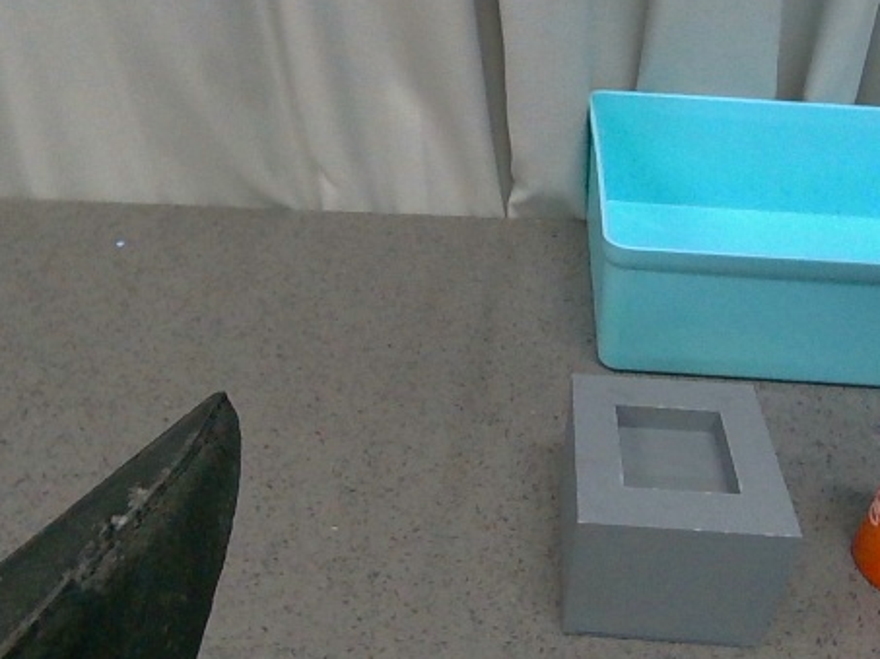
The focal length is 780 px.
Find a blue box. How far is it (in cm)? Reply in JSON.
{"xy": [778, 240], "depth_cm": 64.1}
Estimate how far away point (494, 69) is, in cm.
61.4
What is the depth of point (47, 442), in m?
0.447
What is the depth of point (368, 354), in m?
0.517
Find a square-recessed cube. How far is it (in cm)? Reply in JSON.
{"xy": [682, 531], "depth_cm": 31.2}
